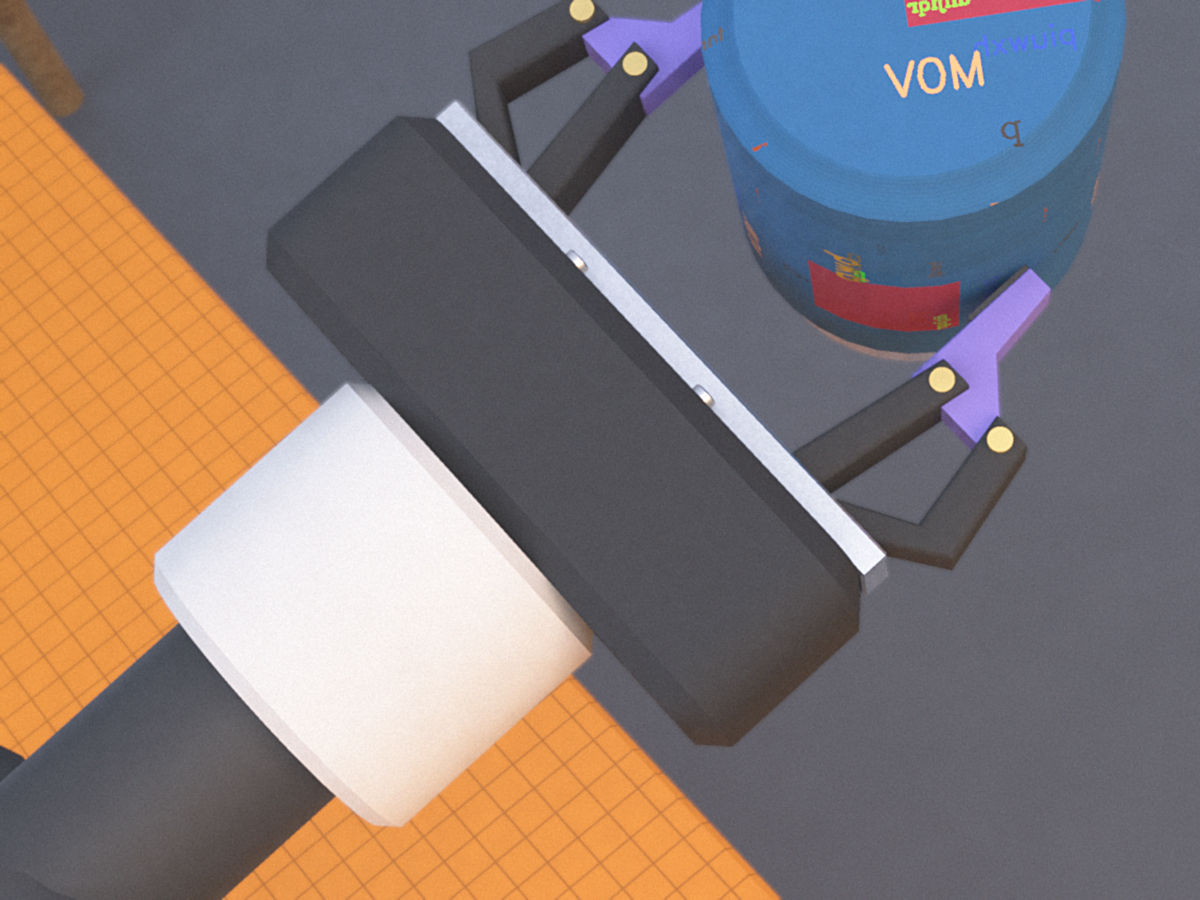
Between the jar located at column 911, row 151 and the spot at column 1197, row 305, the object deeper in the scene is the spot at column 1197, row 305.
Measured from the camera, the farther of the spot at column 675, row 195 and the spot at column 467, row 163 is the spot at column 675, row 195.
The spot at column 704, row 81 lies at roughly 1.787 m from the camera.
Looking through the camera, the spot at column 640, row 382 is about 0.482 m away.
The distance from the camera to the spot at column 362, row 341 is 0.490 m.
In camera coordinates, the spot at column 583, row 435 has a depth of 0.481 m.
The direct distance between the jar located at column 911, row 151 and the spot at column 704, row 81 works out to 1.349 m.
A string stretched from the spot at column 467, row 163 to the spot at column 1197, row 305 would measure 1.144 m.
